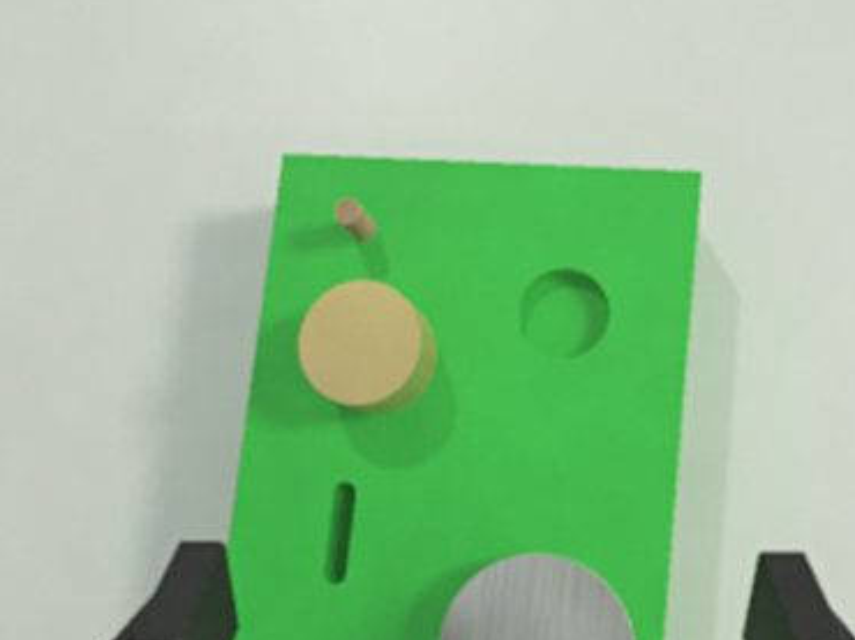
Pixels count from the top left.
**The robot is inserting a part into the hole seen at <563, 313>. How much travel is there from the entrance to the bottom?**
0.4cm

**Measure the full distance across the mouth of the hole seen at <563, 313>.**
1.9cm

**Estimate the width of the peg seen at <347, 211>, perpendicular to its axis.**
0.5cm

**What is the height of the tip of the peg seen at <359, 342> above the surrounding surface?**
1.5cm

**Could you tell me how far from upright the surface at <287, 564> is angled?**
90 degrees

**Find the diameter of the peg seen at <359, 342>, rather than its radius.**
2.4cm

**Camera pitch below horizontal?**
72 degrees

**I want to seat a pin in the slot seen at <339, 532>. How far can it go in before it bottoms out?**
0.8cm

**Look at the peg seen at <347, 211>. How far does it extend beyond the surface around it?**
1.2cm

